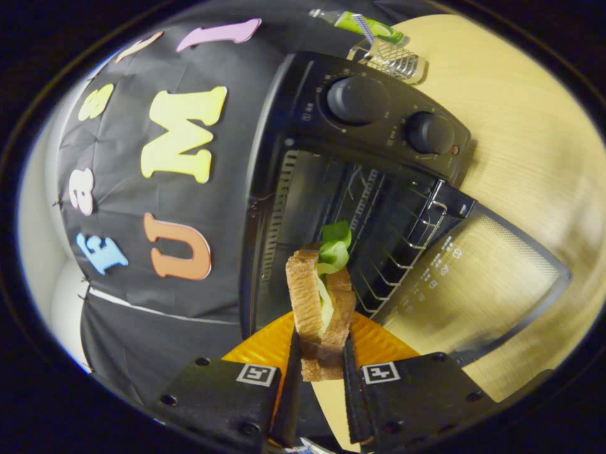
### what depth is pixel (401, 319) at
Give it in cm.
23.0 cm

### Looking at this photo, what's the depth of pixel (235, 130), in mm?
530 mm

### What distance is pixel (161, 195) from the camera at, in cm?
58.3 cm

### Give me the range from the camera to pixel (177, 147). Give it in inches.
20.7 in

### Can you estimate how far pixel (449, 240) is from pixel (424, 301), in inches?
3.6 in

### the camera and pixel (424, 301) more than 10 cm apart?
yes

